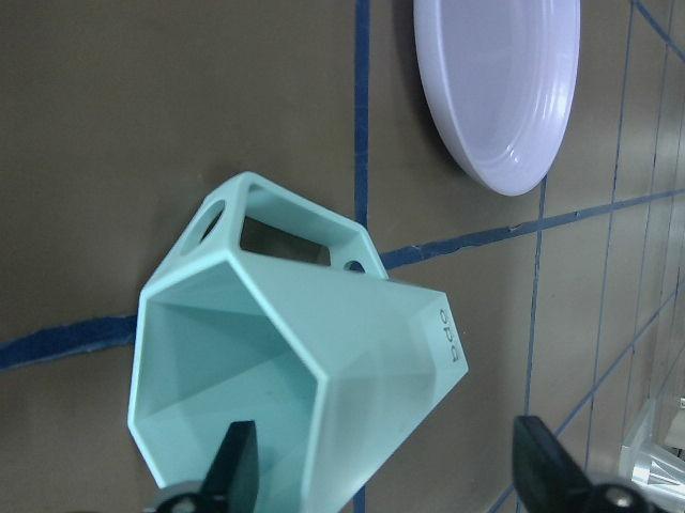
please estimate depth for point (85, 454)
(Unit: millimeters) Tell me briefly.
The distance from the camera to point (85, 454) is 150 millimeters.
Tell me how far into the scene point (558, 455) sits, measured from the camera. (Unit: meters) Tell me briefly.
The camera is separated from point (558, 455) by 0.123 meters.
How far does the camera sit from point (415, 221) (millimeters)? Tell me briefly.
The depth of point (415, 221) is 274 millimeters.
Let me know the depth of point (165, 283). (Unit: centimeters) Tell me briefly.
Point (165, 283) has a depth from the camera of 15.1 centimeters.
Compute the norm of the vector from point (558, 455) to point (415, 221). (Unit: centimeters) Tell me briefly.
The straight-line distance between point (558, 455) and point (415, 221) is 16.7 centimeters.
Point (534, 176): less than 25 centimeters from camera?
no
